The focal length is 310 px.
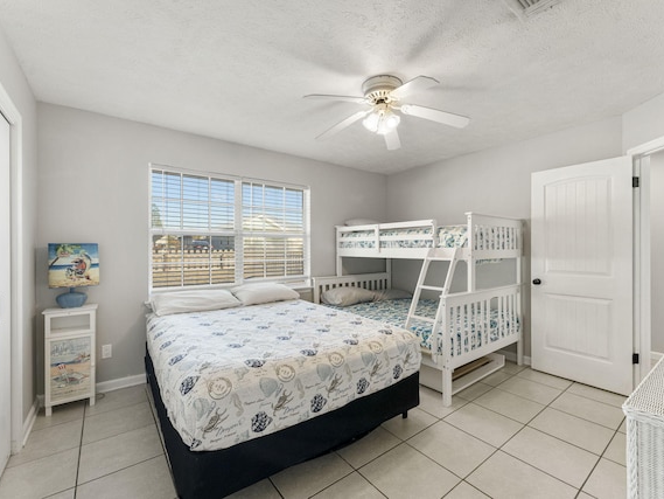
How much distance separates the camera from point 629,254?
2.64 metres

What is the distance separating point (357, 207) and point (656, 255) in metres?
3.56

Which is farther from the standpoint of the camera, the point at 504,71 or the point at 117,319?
the point at 117,319

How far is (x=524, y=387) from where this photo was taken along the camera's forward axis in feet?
9.41

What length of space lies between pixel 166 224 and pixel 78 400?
5.51 feet

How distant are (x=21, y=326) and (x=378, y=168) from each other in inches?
164

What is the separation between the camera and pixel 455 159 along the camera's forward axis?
4.12m

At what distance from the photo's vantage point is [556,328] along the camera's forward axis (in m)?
3.09

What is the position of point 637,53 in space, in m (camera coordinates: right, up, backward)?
(1.90, 1.22, -1.89)

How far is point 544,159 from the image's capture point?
10.8 feet

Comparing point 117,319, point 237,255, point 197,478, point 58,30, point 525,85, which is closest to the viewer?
point 197,478

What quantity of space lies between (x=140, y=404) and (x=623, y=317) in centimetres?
422

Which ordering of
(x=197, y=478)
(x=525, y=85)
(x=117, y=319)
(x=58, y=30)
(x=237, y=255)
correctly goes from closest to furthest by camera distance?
(x=197, y=478), (x=58, y=30), (x=525, y=85), (x=117, y=319), (x=237, y=255)

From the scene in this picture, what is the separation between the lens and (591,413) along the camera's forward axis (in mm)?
2404

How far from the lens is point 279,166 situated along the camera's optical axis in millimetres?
3999

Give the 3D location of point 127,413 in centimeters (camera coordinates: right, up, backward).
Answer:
(-161, -129, -254)

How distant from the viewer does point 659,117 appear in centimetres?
241

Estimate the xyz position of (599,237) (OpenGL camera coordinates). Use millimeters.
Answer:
(2461, 106, -2815)

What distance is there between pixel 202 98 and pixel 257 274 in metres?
2.01

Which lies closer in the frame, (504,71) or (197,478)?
(197,478)

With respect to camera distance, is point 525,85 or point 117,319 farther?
point 117,319

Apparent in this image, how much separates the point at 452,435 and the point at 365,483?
78 centimetres

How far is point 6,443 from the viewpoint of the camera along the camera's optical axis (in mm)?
1933
